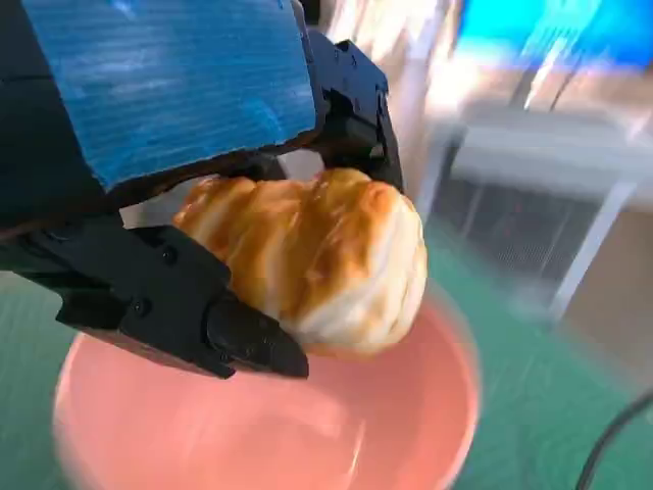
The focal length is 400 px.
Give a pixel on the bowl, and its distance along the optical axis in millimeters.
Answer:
[408,430], 222 millimeters

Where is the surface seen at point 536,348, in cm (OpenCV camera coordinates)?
(17.7, 8.5, 33.3)

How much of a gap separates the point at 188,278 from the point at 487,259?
4.268 ft

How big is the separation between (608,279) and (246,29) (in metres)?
1.830

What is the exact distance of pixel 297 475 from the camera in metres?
0.227

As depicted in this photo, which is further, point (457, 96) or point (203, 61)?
point (457, 96)

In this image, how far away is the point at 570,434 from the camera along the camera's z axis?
0.271m

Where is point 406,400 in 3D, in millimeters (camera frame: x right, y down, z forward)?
(47, 89, 231)

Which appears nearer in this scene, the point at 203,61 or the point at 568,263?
the point at 203,61

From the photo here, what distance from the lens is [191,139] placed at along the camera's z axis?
62 mm

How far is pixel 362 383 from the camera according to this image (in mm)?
256

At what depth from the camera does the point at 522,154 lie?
948 mm

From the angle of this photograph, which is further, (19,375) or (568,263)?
(568,263)

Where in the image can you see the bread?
(317, 260)

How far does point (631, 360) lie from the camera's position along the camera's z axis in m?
1.183

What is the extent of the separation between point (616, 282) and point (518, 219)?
0.674 meters

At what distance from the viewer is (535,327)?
0.355 m

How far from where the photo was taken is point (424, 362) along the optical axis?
22.7 cm

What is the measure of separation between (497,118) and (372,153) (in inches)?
36.07
